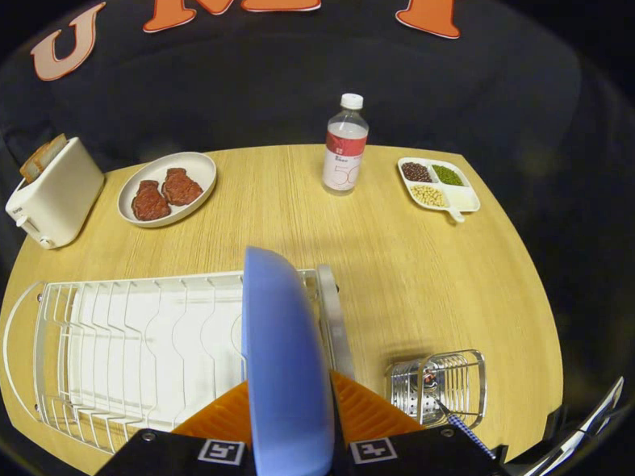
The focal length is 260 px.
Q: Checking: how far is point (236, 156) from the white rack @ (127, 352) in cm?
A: 44.3cm
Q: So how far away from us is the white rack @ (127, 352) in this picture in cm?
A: 24.1cm
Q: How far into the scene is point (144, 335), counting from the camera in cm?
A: 25.9cm
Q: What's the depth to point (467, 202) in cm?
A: 42.9cm
